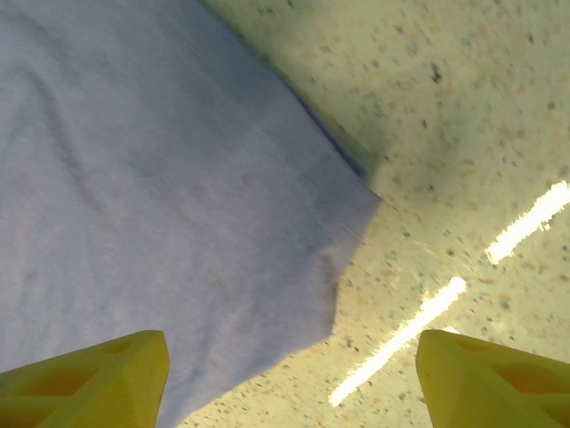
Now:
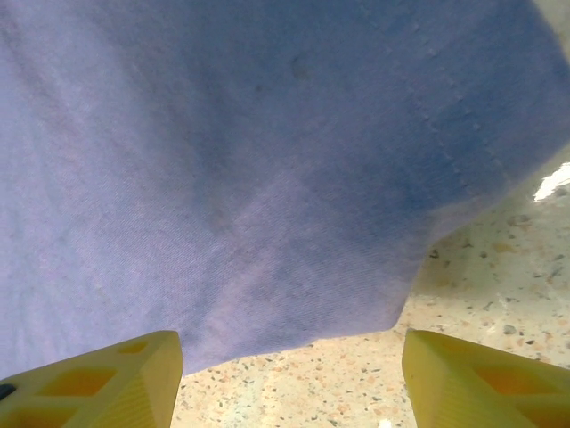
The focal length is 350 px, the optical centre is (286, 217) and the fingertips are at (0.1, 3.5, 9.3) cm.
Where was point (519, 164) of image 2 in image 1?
[354, 223]
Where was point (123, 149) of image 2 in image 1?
[146, 237]
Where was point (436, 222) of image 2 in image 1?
[328, 259]
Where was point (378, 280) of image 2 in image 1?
[308, 301]
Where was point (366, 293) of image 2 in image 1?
[308, 314]
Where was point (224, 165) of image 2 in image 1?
[212, 241]
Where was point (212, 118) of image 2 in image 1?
[202, 213]
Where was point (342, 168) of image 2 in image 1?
[276, 235]
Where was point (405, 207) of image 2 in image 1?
[307, 252]
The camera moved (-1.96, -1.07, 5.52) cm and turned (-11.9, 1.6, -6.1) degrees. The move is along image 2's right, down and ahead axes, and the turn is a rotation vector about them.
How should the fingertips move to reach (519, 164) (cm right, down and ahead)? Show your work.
Same point in image 1: (354, 223)
Lens distortion: small
With the camera's turn undone = (354, 223) rotated by (11.9, -1.6, 6.1) degrees = (348, 157)
Disparity in x = 348 - 519 = -171 px
Pixels from centre = 348 - 286 = 62 px
Depth = (focal length * move right - pixels from centre * move ahead) / disparity = (350 * (-1.96) - 62 * 5.52) / (-171) = (-686 - 342.24) / (-171) = -1028.24 / (-171) = 6.0 cm
Right of the camera = (x - centre x) * depth / focal length = (519 - 286) * 6.0 / 350 = 4.0 cm
Down from the camera = (y - centre y) * depth / focal length = (164 - 217) * 6.0 / 350 = -0.9 cm
Offset = (right, down, depth) - fingertips = (4.0, -0.9, 6.0) - (0.1, 3.5, 9.3) = (3.9, -4.4, -3.3) cm
Between the fingers? no
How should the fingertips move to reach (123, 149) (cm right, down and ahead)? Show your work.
Same point in image 1: (146, 237)
Lens distortion: small, but the parallax is too slight for a reliable depth
Depth ~ 11.2 cm
Right of the camera = (x - centre x) * depth / focal length = (123 - 286) * 11.2 / 350 = -5.2 cm
Down from the camera = (y - centre y) * depth / focal length = (149 - 217) * 11.2 / 350 = -2.2 cm
Offset = (right, down, depth) - fingertips = (-5.2, -2.2, 11.2) - (0.1, 3.5, 9.3) = (-5.3, -5.7, 1.9) cm
Between the fingers? no
